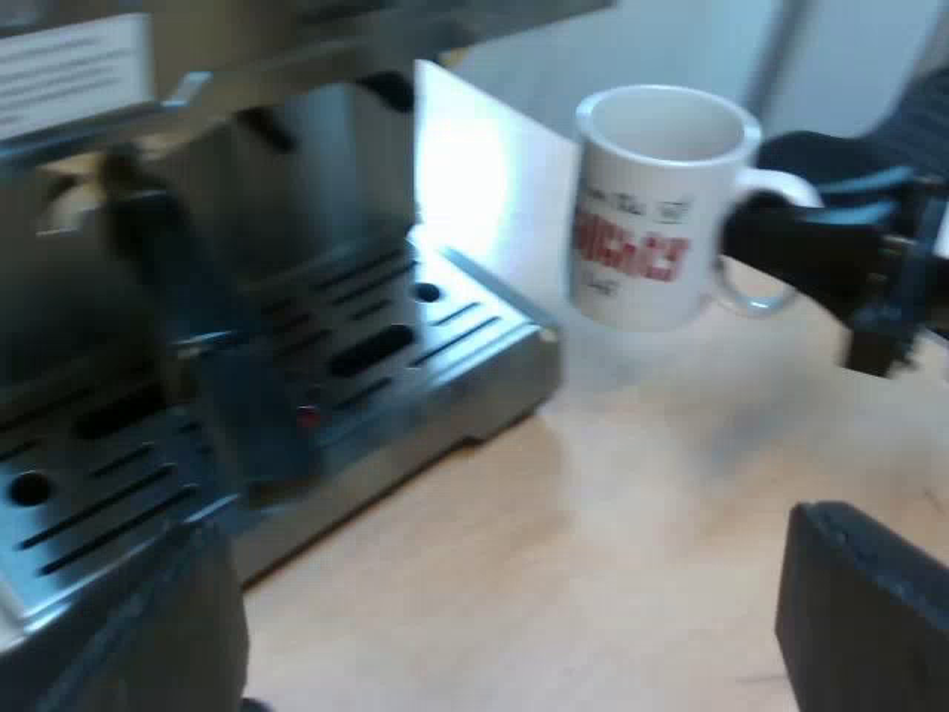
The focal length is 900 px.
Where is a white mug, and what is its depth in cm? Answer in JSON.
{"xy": [653, 200], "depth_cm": 39.4}
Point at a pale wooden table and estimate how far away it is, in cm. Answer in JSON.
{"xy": [623, 505], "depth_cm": 47.9}
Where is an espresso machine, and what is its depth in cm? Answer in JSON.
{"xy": [297, 221], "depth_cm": 47.2}
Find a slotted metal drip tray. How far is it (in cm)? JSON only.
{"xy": [447, 334], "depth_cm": 47.2}
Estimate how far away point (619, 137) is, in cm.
44.5
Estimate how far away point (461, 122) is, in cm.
77.6
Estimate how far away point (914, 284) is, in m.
0.337
